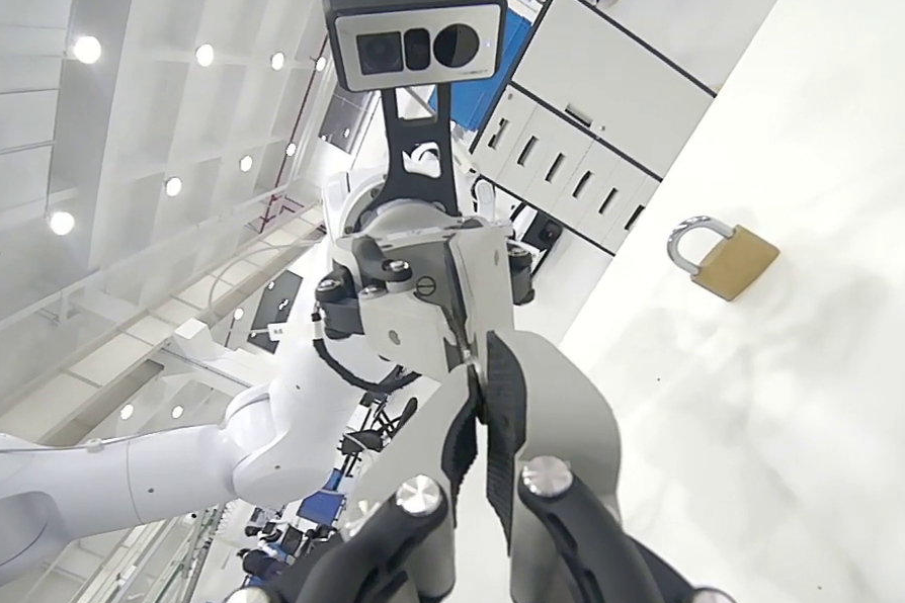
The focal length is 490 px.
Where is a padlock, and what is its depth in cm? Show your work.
Position in the image: (731, 266)
Endpoints: (697, 284), (736, 226)
Span in the image = √((736 - 697)² + (284 - 226)²) = 70 px
Real span ≈ 4.2 cm
Depth = focal length · real span / span in the image = 490 · 4.2 / 70 = 29.4 cm
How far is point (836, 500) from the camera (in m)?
0.20
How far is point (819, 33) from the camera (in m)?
0.34
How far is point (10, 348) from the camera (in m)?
3.64
